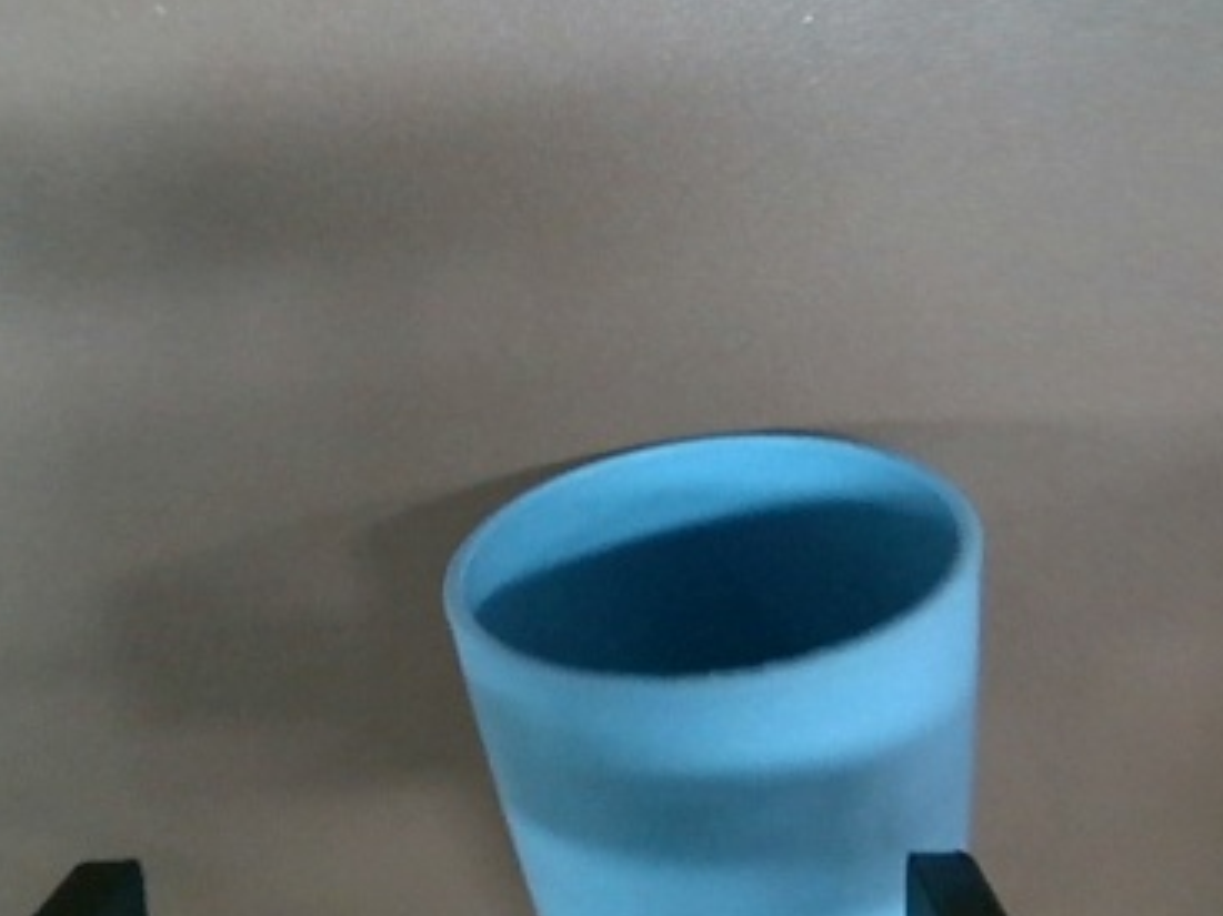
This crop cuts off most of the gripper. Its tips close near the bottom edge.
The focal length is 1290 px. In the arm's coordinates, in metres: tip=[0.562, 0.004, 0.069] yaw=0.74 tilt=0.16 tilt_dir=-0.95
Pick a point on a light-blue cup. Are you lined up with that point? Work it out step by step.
Light-blue cup: at (714, 634)
Spot straight below the gripper: (539, 800)
Offset right in the image: about 0.027 m
Offset up in the image: about 0.003 m
Image right, in the arm's axes = (cos(yaw), sin(yaw)) = (cos(0.74), sin(0.74)) = (0.738, 0.674)
Image up, in the arm's axes = (-sin(yaw), cos(yaw)) = (-0.674, 0.738)
Move = offset right * image right + offset up * image up = 0.027 * (0.738, 0.674) + 0.003 * (-0.674, 0.738) = (0.018, 0.020) m
Target = tip + move = (0.562, 0.004) + (0.018, 0.020) = (0.580, 0.024) m
Distance to move = sqrt(0.018^2 + 0.020^2) = 0.027 m
Lined up (within 0.02 m)? 0.027 >= 0.02, so no
